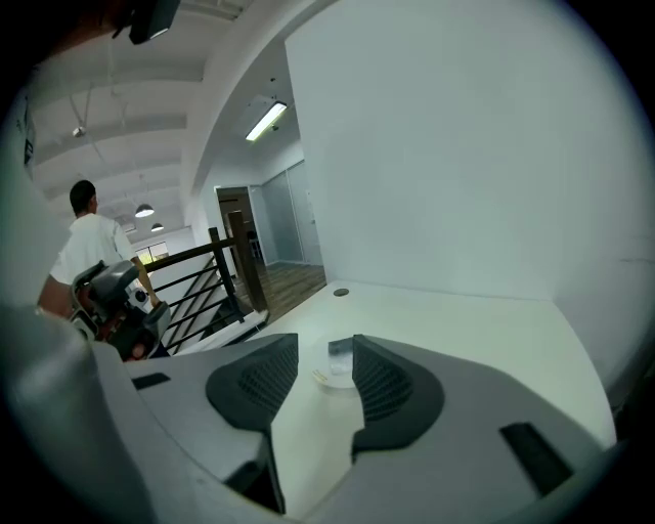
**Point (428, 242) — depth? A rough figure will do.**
roughly 17 inches

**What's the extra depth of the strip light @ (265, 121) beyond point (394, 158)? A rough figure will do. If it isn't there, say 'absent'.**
roughly 67 inches

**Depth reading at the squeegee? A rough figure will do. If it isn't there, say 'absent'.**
absent

